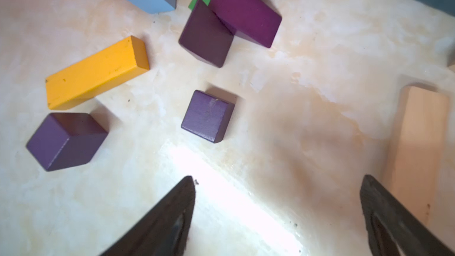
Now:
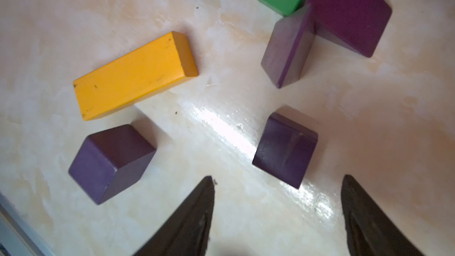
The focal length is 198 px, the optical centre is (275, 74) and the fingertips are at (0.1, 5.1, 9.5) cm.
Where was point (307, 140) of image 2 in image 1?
[221, 103]
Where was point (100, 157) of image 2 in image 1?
[57, 128]
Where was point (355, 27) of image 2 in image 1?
[251, 25]
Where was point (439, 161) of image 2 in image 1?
[317, 115]
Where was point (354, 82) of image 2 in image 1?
[259, 65]
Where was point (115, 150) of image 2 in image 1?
[71, 125]
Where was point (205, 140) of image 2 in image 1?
[150, 120]
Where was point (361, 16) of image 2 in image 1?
[254, 17]
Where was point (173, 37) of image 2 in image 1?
[131, 39]
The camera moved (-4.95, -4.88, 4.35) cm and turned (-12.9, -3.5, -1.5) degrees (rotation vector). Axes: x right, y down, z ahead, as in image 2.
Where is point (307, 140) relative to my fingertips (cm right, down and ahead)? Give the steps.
Match in image 1: (221, 103)
Lens distortion: small
Corrected for the turn = (221, 103) rotated by (12.9, 3.5, 1.5) degrees = (234, 57)
Parallax in y = 57 − 140 = -83 px
Pixels from centre = 57 − 74 = -17 px
Depth = (focal length × move down − pixels from centre × move ahead) / parallax = (198 × (-4.88) − (-17) × 4.35) / (-83) = (-966.24 − (-73.95)) / (-83) = -892.29 / (-83) = 10.8 cm
Right of the camera ≈ 1.8 cm
Down from the camera ≈ 3.3 cm
Offset = (right, down, depth) − fingertips = (1.8, 3.3, 10.8) − (0.1, 5.1, 9.5) = (1.7, -1.8, 1.3) cm
Between the fingers? no
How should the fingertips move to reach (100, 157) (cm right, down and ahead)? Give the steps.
Match in image 1: (57, 128)
Lens distortion: small
Corrected for the turn = (57, 128) rotated by (12.9, 3.5, 1.5) degrees = (87, 75)
Parallax in y = 75 − 157 = -82 px
Pixels from centre = 75 − 74 = 1 px
Depth = (focal length × move down − pixels from centre × move ahead) / parallax = (198 × (-4.88) − 1 × 4.35) / (-82) = (-966.24 − 4.35) / (-82) = -970.59 / (-82) = 11.8 cm
Right of the camera ≈ -10.4 cm
Down from the camera ≈ 4.6 cm
Offset = (right, down, depth) − fingertips = (-10.4, 4.6, 11.8) − (0.1, 5.1, 9.5) = (-10.5, -0.5, 2.3) cm
Between the fingers? no
